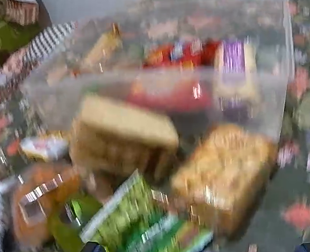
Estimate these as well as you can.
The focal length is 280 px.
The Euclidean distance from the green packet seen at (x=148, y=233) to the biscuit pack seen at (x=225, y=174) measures 2.3 in.
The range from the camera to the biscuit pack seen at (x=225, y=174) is 6.5 in.
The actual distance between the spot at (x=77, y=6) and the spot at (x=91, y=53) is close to 56.3 in.
